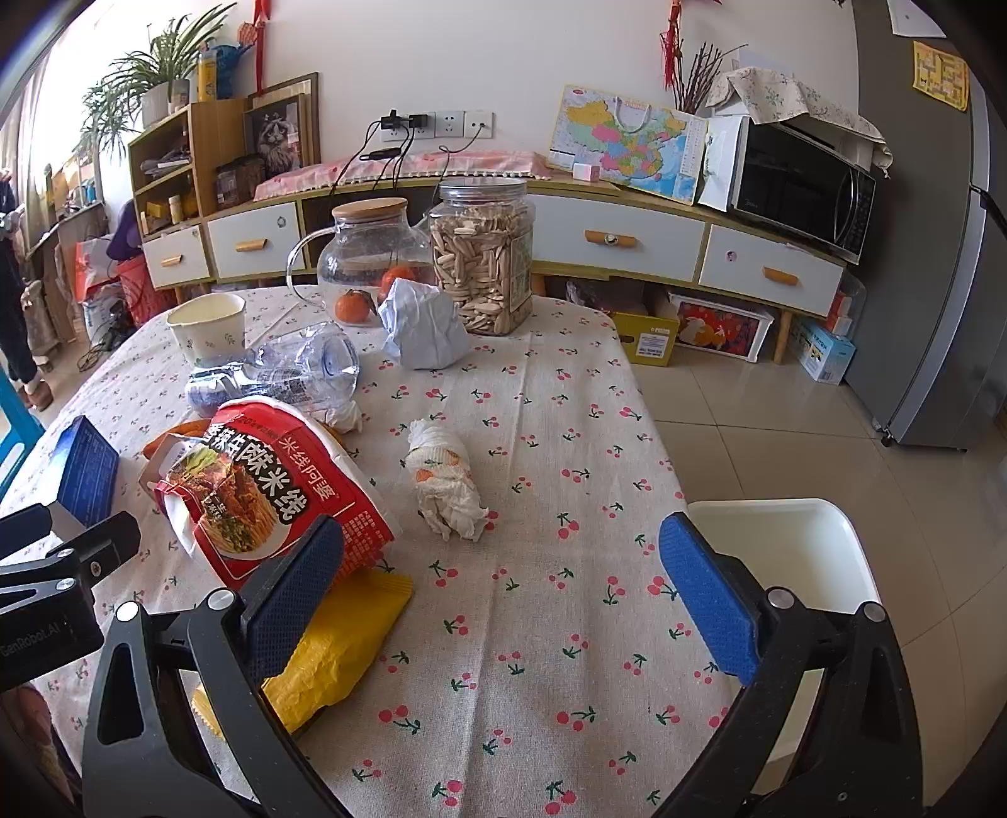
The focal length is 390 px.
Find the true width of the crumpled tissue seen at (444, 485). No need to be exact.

About 3 cm across.

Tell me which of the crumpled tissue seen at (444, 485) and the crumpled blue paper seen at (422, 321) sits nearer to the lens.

The crumpled tissue is nearer.

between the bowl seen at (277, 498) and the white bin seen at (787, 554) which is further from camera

The white bin lies farther out.

